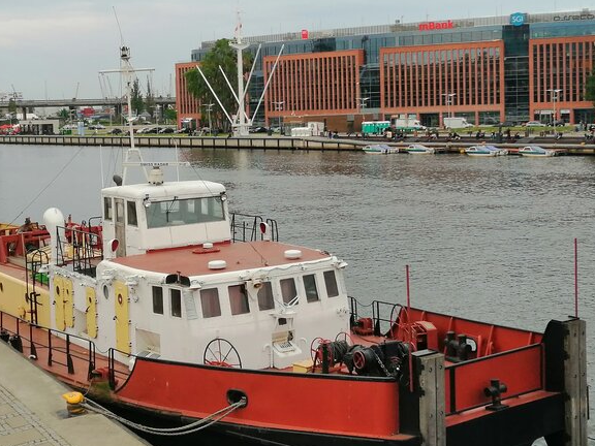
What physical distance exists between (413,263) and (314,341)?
2379 cm

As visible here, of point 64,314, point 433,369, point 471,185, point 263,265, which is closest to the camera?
point 433,369

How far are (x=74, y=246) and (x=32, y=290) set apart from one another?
250 centimetres

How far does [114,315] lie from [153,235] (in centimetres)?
196

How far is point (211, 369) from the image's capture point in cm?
1506

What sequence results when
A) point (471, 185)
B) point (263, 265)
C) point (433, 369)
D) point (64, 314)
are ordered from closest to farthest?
point (433, 369), point (263, 265), point (64, 314), point (471, 185)

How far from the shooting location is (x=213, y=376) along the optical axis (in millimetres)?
15093

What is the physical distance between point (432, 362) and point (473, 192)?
57.3 m

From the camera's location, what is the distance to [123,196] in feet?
62.2

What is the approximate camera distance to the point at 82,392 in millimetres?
16775

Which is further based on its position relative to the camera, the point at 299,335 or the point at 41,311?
the point at 41,311

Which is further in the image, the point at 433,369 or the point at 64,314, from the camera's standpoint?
the point at 64,314

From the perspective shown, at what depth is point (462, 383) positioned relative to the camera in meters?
13.9

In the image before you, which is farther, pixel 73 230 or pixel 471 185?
pixel 471 185

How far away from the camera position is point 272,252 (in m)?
17.7

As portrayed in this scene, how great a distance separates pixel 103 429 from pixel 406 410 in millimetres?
5171

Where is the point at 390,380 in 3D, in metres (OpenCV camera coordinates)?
(1.43, 2.42, 13.25)

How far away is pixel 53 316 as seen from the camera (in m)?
20.9

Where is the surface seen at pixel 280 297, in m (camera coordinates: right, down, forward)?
(-0.34, 1.44, 16.45)

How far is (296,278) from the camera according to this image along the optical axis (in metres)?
16.6

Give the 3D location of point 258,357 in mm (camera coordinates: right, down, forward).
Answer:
(-749, 2572, 16386)

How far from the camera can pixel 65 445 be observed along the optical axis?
13.9 meters

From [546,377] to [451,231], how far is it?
34946mm
